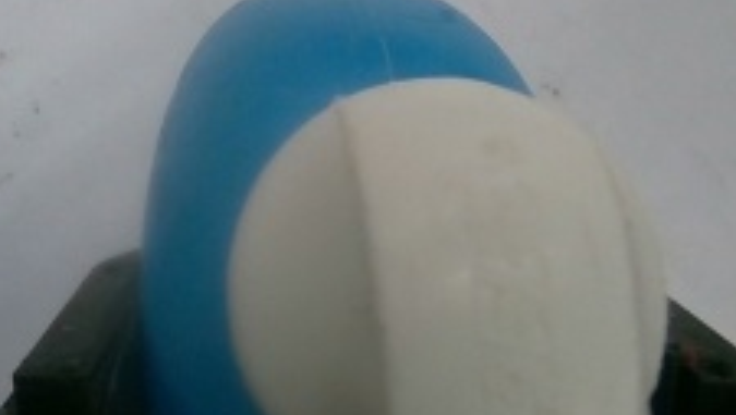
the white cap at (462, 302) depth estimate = 6 centimeters.
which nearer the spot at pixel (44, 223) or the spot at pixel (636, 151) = The spot at pixel (44, 223).
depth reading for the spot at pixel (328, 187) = 7 centimeters.
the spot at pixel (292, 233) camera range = 7 centimeters.
